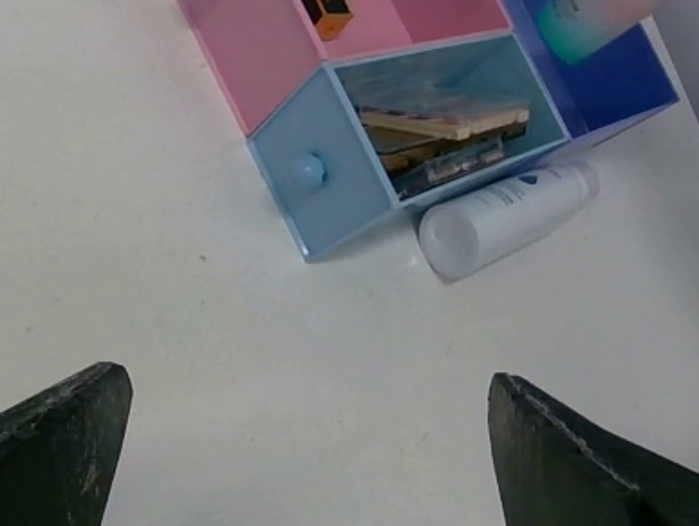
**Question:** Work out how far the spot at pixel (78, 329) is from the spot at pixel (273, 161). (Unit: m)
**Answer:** about 0.135 metres

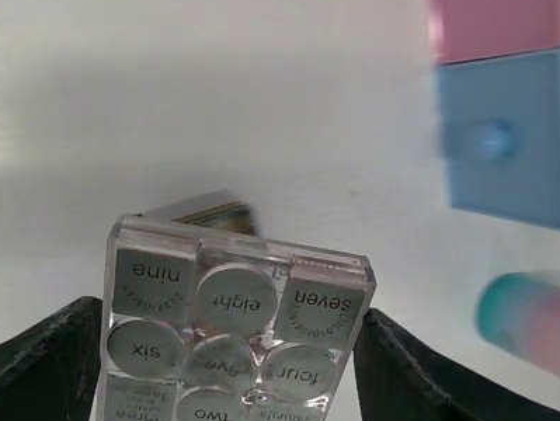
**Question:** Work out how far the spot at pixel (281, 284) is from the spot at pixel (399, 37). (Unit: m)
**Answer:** about 0.176 metres

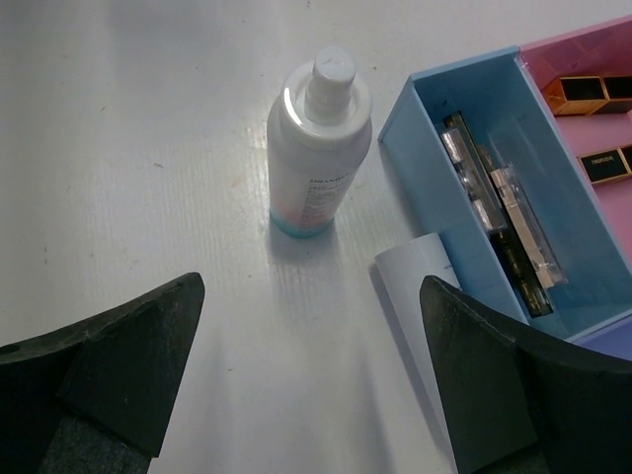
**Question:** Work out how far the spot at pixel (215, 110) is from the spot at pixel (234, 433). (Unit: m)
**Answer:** about 0.218 metres

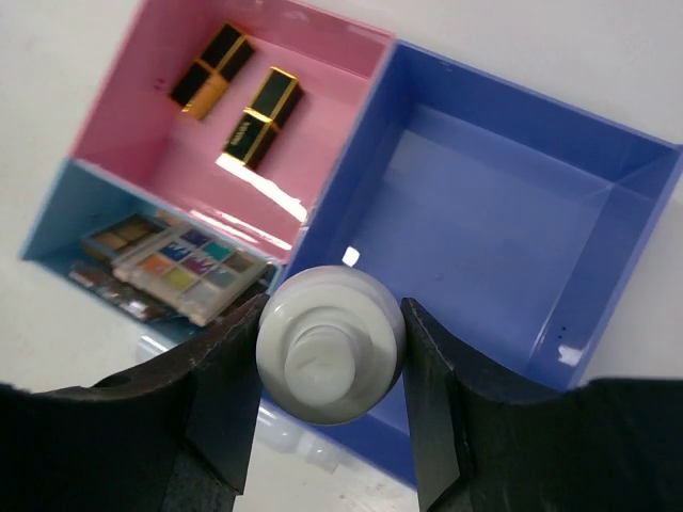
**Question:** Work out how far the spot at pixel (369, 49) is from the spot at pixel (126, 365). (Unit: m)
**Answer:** about 0.300 metres

